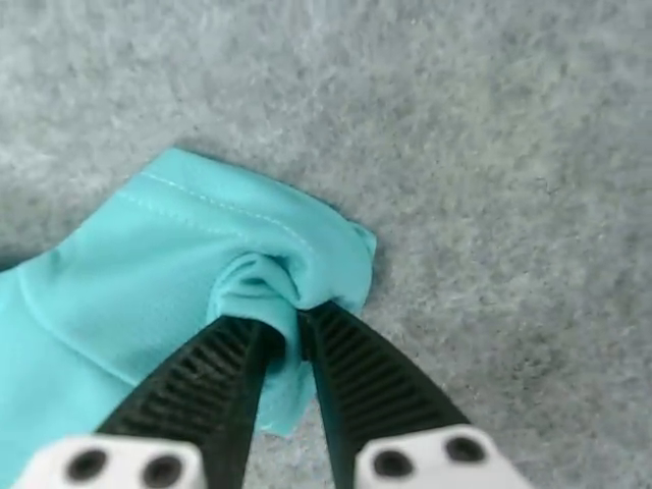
Point (134,308) sits 11.7 cm from the camera.
Relative to the camera, point (563,442) is deeper than point (185,160) by 3.0 cm.
Measured from the camera, point (484,145) is 10.8 cm away.
From point (89,420) to point (75,130) it is 7.5 cm.
